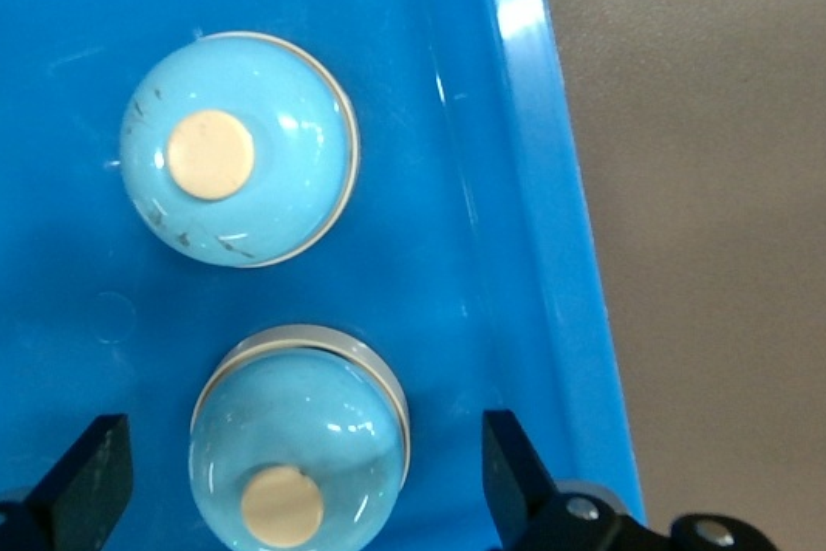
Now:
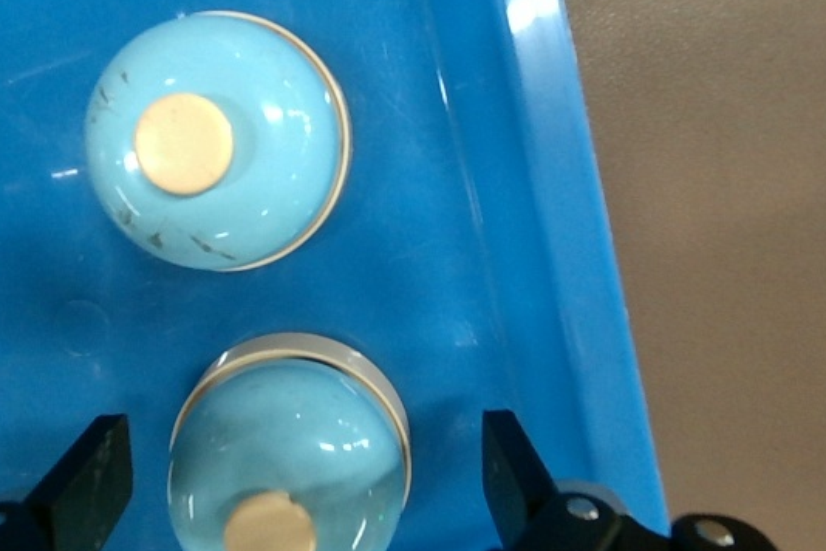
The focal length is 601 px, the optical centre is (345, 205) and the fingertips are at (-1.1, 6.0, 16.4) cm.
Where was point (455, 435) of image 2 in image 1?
[451, 419]
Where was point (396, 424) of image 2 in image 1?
[397, 408]
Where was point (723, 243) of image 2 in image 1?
[700, 248]
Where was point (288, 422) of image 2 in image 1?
[299, 404]
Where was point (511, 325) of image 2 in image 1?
[502, 320]
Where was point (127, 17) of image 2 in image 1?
[157, 34]
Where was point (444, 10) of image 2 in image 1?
[446, 29]
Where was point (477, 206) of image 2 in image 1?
[473, 208]
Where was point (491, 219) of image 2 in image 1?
[485, 220]
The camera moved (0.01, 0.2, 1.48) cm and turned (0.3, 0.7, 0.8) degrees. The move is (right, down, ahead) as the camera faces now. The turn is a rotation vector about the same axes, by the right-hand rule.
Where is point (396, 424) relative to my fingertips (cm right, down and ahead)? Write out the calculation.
In image 1: (397, 408)
Lens distortion: small
Without the rotation = (397, 408) rotated by (-0.3, -0.7, -0.8) degrees = (393, 411)
Disparity in y = 411 − 424 = -13 px
Pixels from centre = 411 − 205 = 206 px
Depth = (focal length × move down − pixels from centre × move ahead) / disparity = (601 × 0.2 − 206 × 1.48) / (-13) = (120.2 − 304.88) / (-13) = -184.68 / (-13) = 14.2 cm
Right of the camera = (x − centre x) × depth / focal length = (396 − 345) × 14.2 / 601 = 1.2 cm
Down from the camera = (y − centre y) × depth / focal length = (424 − 205) × 14.2 / 601 = 5.2 cm
Offset = (right, down, depth) − fingertips = (1.2, 5.2, 14.2) − (-1.1, 6.0, 16.4) = (2.3, -0.8, -2.2) cm
Between the fingers? maybe
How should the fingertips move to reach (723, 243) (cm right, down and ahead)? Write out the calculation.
In image 1: (700, 248)
Lens distortion: small
Without the rotation = (700, 248) rotated by (-0.3, -0.7, -0.8) degrees = (691, 246)
Disparity in x = 691 − 723 = -32 px
Pixels from centre = 691 − 345 = 346 px
Depth = (focal length × move right − pixels from centre × move ahead) / disparity = (601 × 0.01 − 346 × 1.48) / (-32) = (6.01 − 512.08) / (-32) = -506.07 / (-32) = 15.8 cm
Right of the camera = (x − centre x) × depth / focal length = (723 − 345) × 15.8 / 601 = 9.9 cm
Down from the camera = (y − centre y) × depth / focal length = (243 − 205) × 15.8 / 601 = 1.0 cm
Offset = (right, down, depth) − fingertips = (9.9, 1.0, 15.8) − (-1.1, 6.0, 16.4) = (11.0, -5.0, -0.6) cm
Between the fingers? no
